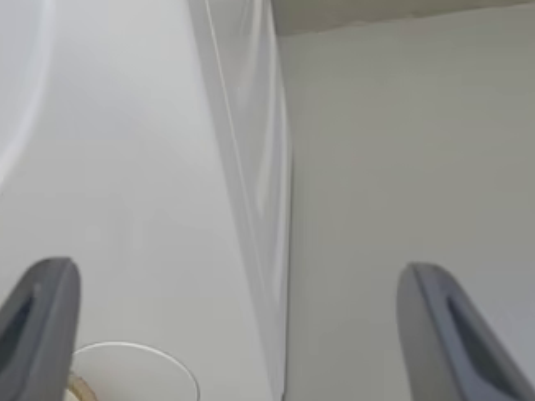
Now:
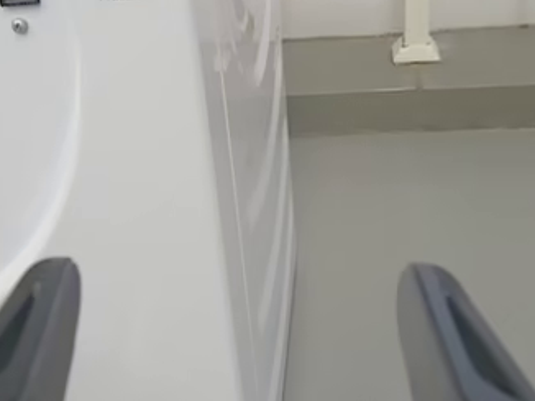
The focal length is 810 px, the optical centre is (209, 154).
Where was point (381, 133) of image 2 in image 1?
[373, 24]
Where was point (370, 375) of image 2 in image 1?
[375, 255]
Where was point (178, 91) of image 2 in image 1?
out of view
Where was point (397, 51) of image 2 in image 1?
out of view
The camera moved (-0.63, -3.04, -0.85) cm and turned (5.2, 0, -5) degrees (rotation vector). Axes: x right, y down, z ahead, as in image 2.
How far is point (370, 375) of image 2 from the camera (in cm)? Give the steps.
Match in image 1: (375, 255)
Lens distortion: small
With the camera's turn undone = (375, 255) rotated by (-5.2, 0, 5) degrees = (365, 345)
Disparity in y = 345 - 375 = -30 px
Pixels from centre = 345 - 154 = 191 px
Depth = (focal length * move down - pixels from centre * move ahead) / disparity = (810 * (-3.04) - 191 * (-0.85)) / (-30) = (-2462.4 - (-162.35)) / (-30) = -2300.05 / (-30) = 76.7 cm
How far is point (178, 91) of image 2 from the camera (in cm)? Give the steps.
Match in image 1: out of view, so can't triangulate
Depth ~ 40.3 cm
